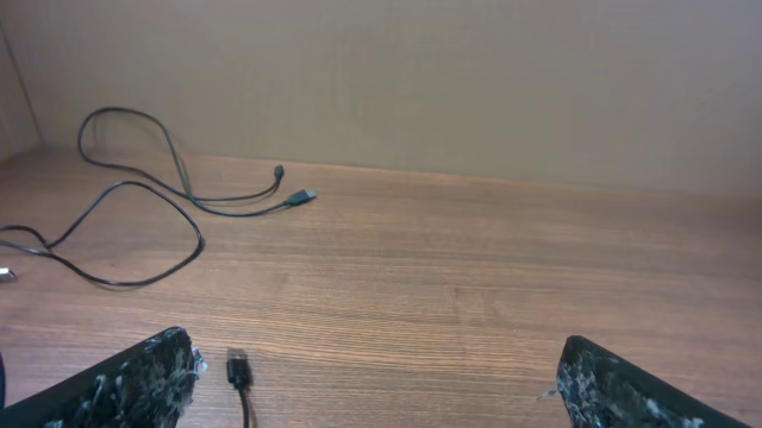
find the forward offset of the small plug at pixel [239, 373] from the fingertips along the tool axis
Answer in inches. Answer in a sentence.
Along the gripper's pointing direction, the small plug at pixel [239, 373] lies ahead of the fingertips by 5.0 inches.
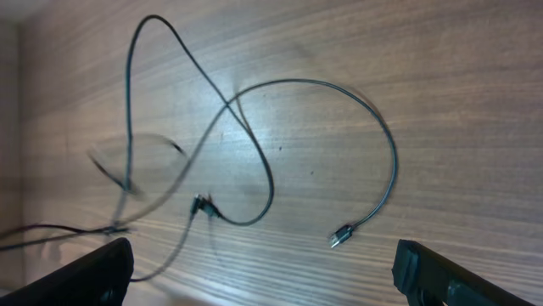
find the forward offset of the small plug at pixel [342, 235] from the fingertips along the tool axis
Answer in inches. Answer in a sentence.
Along the gripper's pointing direction, the small plug at pixel [342, 235] lies ahead of the fingertips by 7.4 inches.
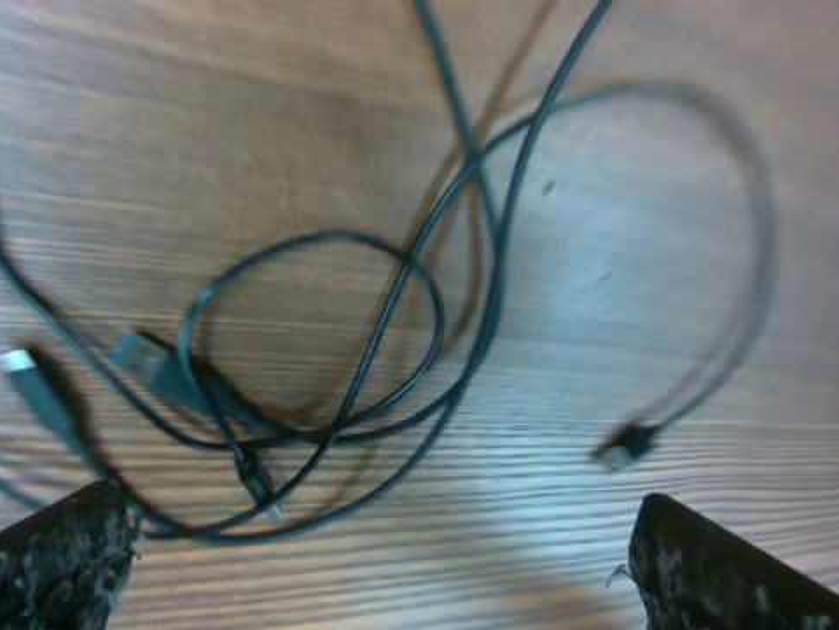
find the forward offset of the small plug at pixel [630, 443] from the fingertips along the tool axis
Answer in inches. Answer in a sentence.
Along the gripper's pointing direction, the small plug at pixel [630, 443] lies ahead of the fingertips by 6.5 inches.
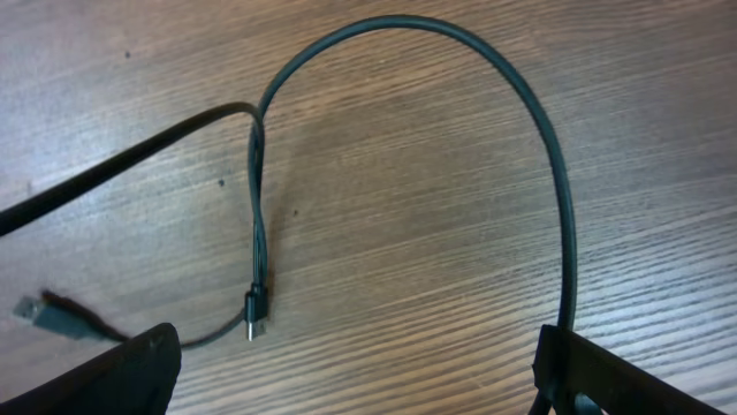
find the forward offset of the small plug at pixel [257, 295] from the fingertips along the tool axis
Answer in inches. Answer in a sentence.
Along the gripper's pointing direction, the small plug at pixel [257, 295] lies ahead of the fingertips by 4.3 inches.
